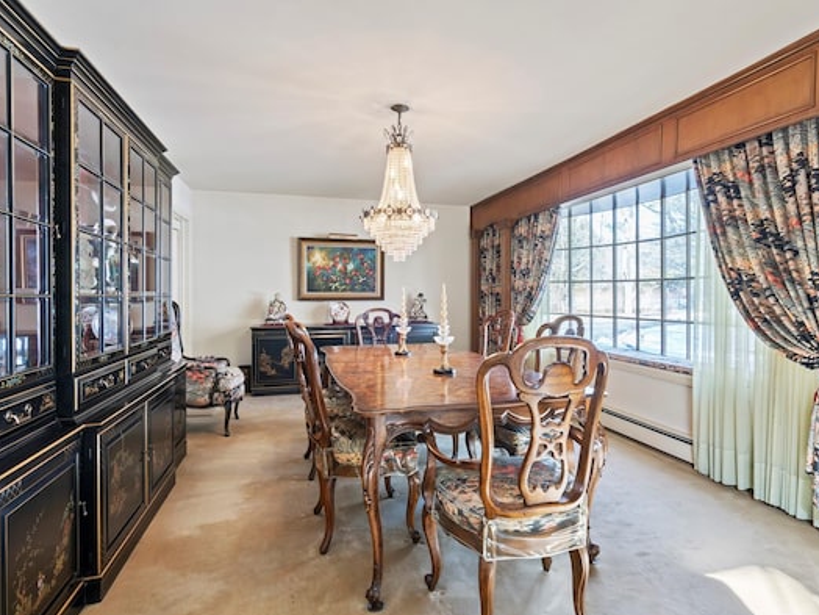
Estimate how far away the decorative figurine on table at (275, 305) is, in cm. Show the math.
Edges: (279, 292), (274, 322)
Actual size: about 37.9 cm
Size in pixels = sqrt((279 - 274)^2 + (322 - 292)^2) = 30 px
Focal length: about 470 px
Depth = focal length * actual size / size in pixels = 470 * 37.9 / 30 = 593.8 cm
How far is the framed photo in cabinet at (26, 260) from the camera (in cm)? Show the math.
Edges: (28, 227), (28, 293)
Actual size: about 24.3 cm
Size in pixels = 293 - 227 = 66 px
Depth = focal length * actual size / size in pixels = 470 * 24.3 / 66 = 173.0 cm
